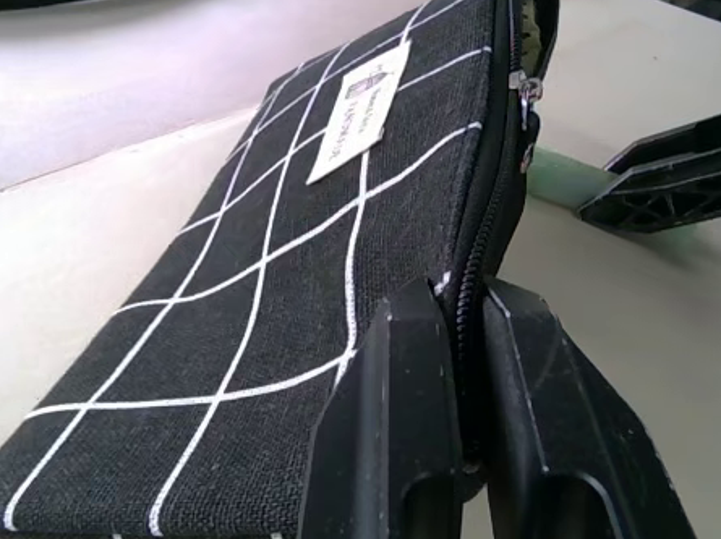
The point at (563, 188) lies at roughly 26.9 cm from the camera.
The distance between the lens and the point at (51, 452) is 13.9 cm.
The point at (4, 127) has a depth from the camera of 24.7 cm.
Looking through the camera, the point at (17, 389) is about 15.6 cm away.
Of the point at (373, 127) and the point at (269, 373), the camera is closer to the point at (269, 373).
